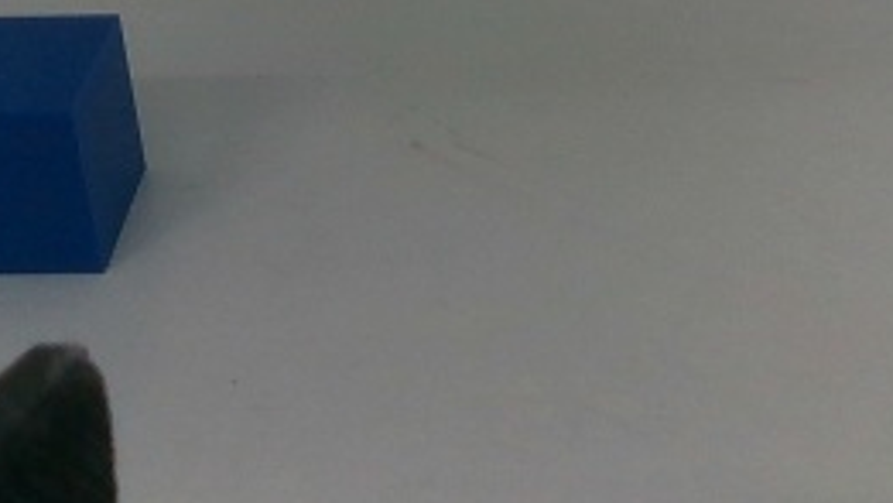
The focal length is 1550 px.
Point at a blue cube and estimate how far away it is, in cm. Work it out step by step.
Pixel: (5, 118)
Edge pixels: (4, 17), (9, 270)
Apparent span = √((9 − 4)² + (270 − 17)²) = 253 px
Actual span ≈ 6.8 cm
Distance from the camera = focal length × actual span ÷ apparent span = 1550 × 6.8 ÷ 253 = 41.7 cm
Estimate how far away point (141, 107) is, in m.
0.48
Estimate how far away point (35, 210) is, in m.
0.40
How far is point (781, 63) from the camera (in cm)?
49.3
